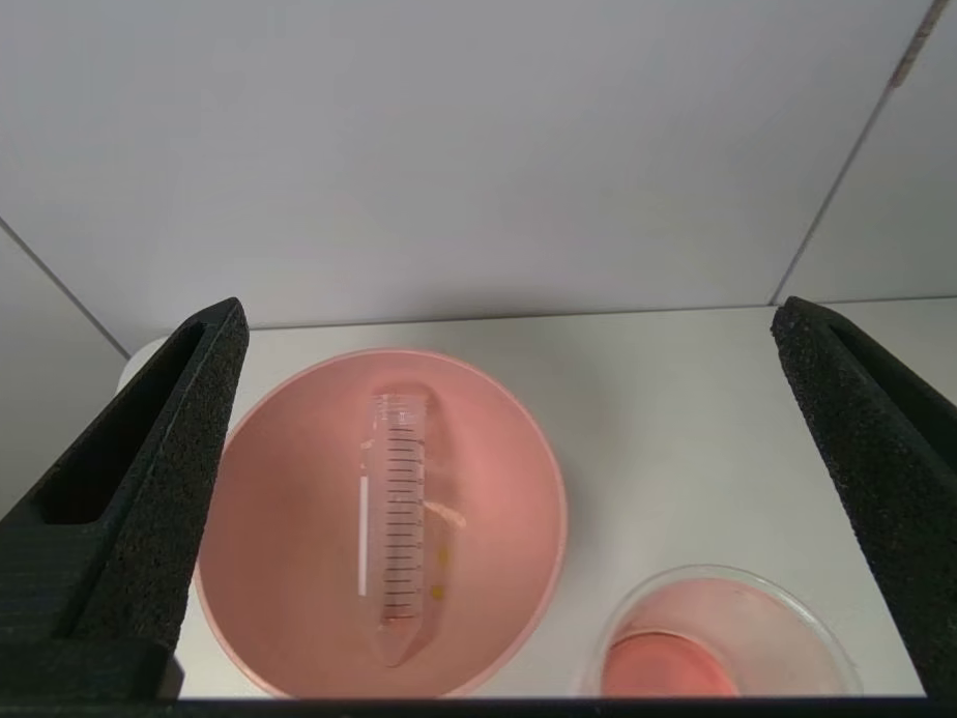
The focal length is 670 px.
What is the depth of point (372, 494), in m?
0.299
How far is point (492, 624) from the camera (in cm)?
27.6
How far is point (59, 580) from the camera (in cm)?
6.6
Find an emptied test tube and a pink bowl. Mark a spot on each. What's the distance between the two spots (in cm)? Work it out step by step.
Emptied test tube: pixel (389, 564), depth ≈ 29.3 cm
Pink bowl: pixel (274, 579), depth ≈ 30.0 cm
Difference across the image ≈ 5.4 cm
Depth difference = 30.0 - 29.3 = 0.7 cm
Total distance = sqrt(difference across the image^2 + depth difference^2) = sqrt(5.4^2 + 0.7^2) = 5.4 cm
